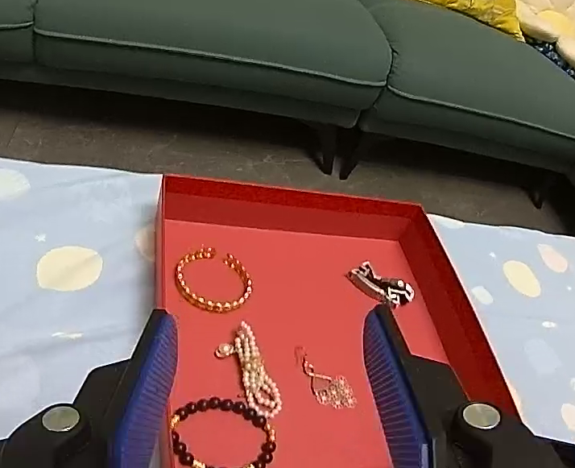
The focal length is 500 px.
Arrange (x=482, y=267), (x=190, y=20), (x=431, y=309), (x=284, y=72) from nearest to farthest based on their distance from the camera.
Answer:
(x=431, y=309) < (x=482, y=267) < (x=190, y=20) < (x=284, y=72)

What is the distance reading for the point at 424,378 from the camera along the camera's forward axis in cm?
9.2

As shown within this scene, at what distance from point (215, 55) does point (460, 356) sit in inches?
27.25

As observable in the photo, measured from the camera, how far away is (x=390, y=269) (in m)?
0.453

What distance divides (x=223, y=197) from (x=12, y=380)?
0.219m

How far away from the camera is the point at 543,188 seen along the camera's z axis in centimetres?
141.7

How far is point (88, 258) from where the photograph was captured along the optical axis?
359 mm

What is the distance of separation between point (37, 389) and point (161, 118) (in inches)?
38.97

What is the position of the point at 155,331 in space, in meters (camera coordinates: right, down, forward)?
(-0.030, 0.023, 0.112)

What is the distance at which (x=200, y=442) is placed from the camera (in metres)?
0.287

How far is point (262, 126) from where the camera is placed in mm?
1280

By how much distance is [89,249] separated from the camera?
366 mm

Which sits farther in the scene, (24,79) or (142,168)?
(142,168)

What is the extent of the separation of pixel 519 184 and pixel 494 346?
1233 mm

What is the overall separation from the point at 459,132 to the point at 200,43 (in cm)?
60.4

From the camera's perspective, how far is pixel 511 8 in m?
1.243

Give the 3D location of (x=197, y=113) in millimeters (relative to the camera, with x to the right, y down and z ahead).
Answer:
(-230, -308, 1242)

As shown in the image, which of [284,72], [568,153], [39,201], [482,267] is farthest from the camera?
[568,153]

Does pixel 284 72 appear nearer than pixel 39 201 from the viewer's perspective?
No

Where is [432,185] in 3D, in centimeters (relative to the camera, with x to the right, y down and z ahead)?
(39.6, -12.8, 131.8)

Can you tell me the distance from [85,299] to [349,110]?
0.824 m

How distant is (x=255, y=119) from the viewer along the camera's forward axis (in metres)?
1.291

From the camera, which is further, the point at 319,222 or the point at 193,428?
the point at 319,222
